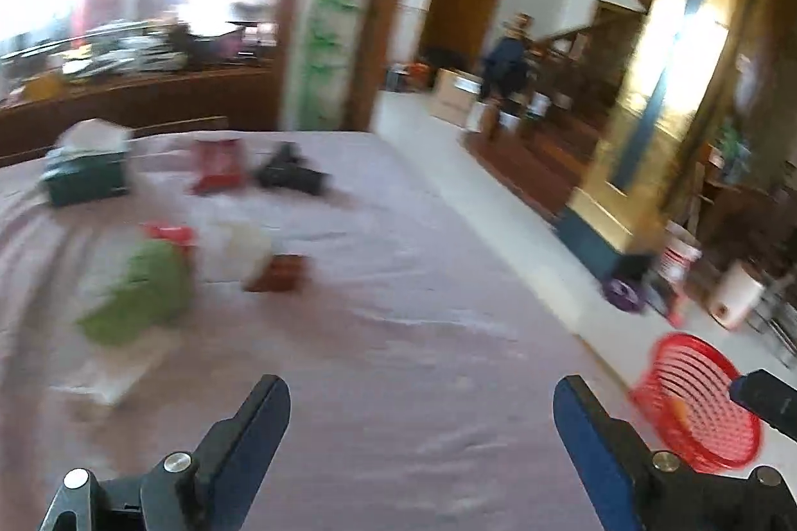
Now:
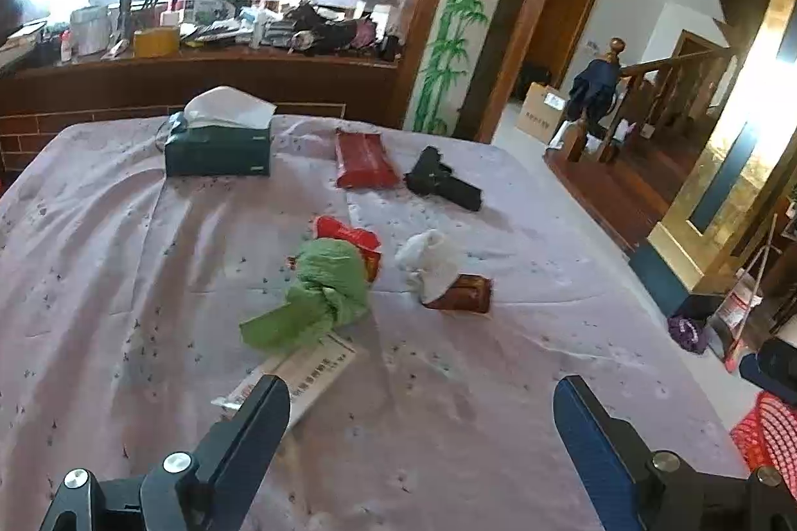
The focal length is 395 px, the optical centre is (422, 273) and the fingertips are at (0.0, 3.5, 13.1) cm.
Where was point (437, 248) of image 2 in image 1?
[236, 232]
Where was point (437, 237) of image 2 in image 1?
[237, 223]
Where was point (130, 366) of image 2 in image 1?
[4, 373]
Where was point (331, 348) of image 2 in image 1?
[151, 337]
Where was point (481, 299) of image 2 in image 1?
[295, 277]
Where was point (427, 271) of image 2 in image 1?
[239, 257]
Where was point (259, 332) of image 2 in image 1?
[91, 328]
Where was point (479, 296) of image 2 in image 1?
[293, 275]
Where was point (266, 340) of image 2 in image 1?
[97, 335]
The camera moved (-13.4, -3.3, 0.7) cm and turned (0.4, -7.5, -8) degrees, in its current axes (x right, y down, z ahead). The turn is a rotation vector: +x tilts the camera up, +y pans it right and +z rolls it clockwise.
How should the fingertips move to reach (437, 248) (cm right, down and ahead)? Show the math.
Match in image 1: (236, 232)
Lens distortion: too large to triangulate
Depth by eye ≈ 35.3 cm
Right of the camera = (x − centre x) × depth / focal length = (437 − 422) × 35.3 / 395 = 1.3 cm
Down from the camera = (y − centre y) × depth / focal length = (248 − 273) × 35.3 / 395 = -2.2 cm
Offset = (right, down, depth) − fingertips = (1.3, -2.2, 35.3) − (0.0, 3.5, 13.1) = (1.3, -5.7, 22.2) cm
If I closed now, would that point be between the fingertips? no
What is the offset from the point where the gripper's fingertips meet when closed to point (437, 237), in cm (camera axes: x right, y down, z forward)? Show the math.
Match in image 1: (237, 223)
Lens distortion: too large to triangulate
Depth by eye ≈ 35.8 cm
Right of the camera = (x − centre x) × depth / focal length = (437 − 422) × 35.8 / 395 = 1.4 cm
Down from the camera = (y − centre y) × depth / focal length = (237 − 273) × 35.8 / 395 = -3.3 cm
Offset = (right, down, depth) − fingertips = (1.4, -3.3, 35.8) − (0.0, 3.5, 13.1) = (1.4, -6.8, 22.7) cm
If I closed now, would that point be between the fingertips? no
